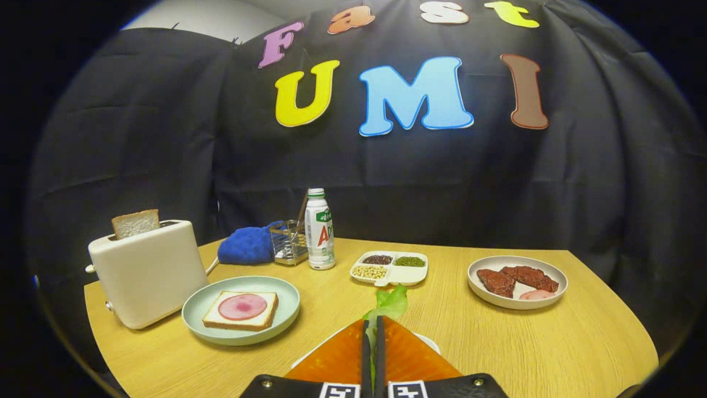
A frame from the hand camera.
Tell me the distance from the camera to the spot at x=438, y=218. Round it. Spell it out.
sixty-seven centimetres

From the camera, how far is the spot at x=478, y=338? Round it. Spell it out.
twenty-two centimetres

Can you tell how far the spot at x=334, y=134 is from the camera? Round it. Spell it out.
eighty centimetres

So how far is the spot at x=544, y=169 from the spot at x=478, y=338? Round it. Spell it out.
fifty-nine centimetres

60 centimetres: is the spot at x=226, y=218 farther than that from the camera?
yes

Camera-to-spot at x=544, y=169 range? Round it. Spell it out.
fifty-two centimetres

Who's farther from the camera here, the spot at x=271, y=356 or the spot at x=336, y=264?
the spot at x=336, y=264

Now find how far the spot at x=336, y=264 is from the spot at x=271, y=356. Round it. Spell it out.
thirty-six centimetres

